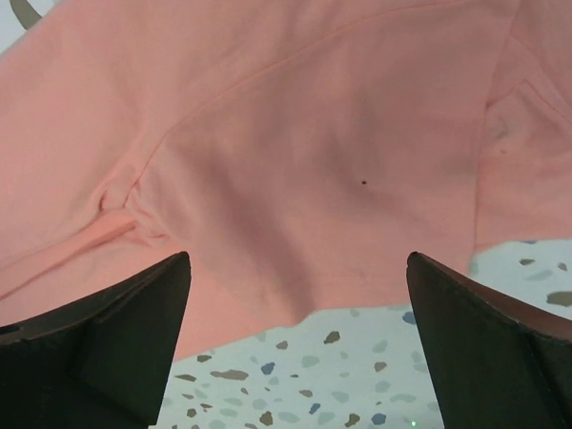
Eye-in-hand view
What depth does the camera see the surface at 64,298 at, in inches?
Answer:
The camera is 11.2 in from the surface at 64,298.
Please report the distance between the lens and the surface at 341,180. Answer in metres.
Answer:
About 0.210 m from the camera.
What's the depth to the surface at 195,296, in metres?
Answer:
0.266 m or so.
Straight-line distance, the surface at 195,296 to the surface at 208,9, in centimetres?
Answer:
Around 18.0 cm, point to point.
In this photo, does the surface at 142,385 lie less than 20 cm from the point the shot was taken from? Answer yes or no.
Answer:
yes
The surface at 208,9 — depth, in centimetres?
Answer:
Around 17.8 cm.
